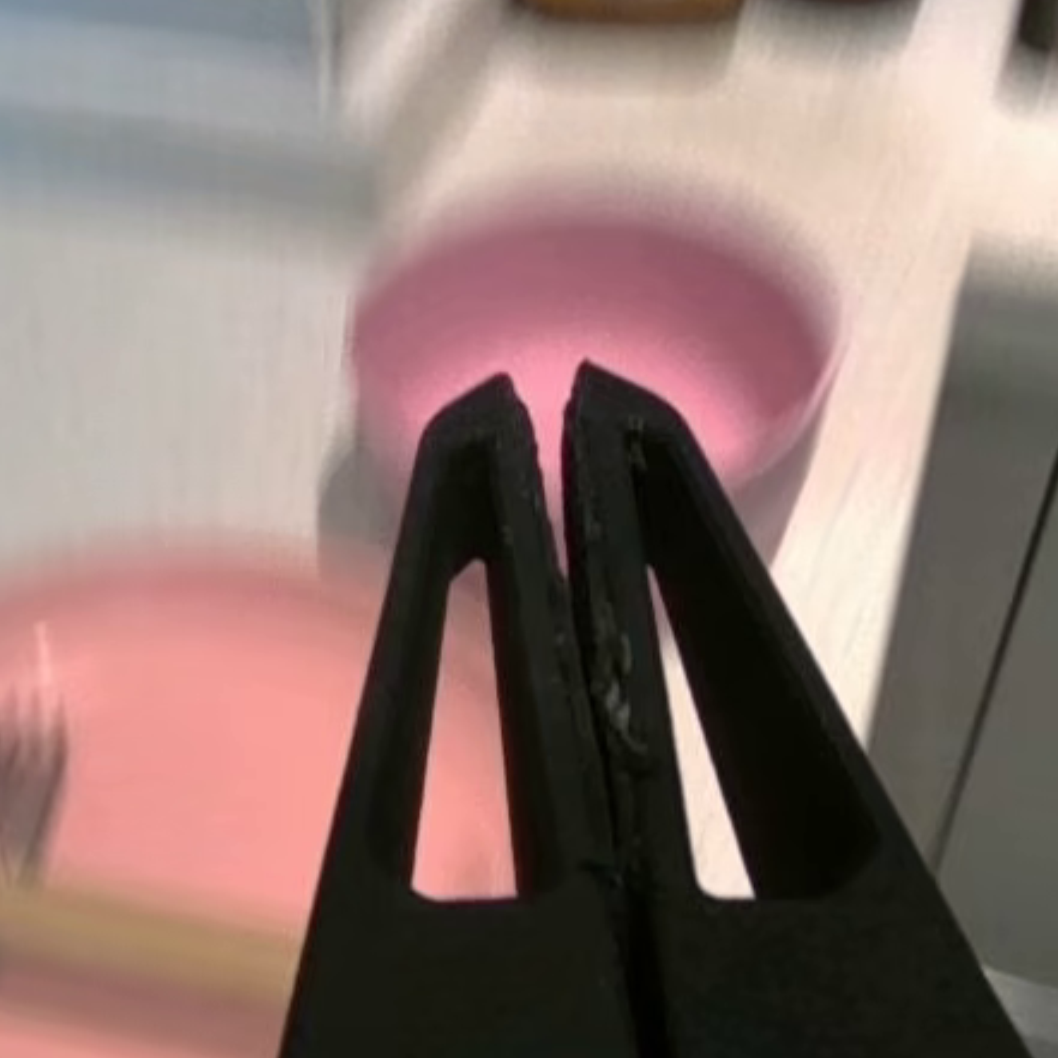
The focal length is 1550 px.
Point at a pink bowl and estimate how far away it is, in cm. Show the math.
Location: (639, 284)
Opposite edges: (351, 358), (833, 333)
Span in pixels = √((833 − 351)² + (358 − 333)²) = 483 px
True span ≈ 12.9 cm
Distance from the camera = focal length × true span ÷ span in pixels = 1550 × 12.9 ÷ 483 = 41.4 cm
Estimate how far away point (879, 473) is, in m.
0.447
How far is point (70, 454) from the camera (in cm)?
47.2
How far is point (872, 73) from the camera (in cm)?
61.1
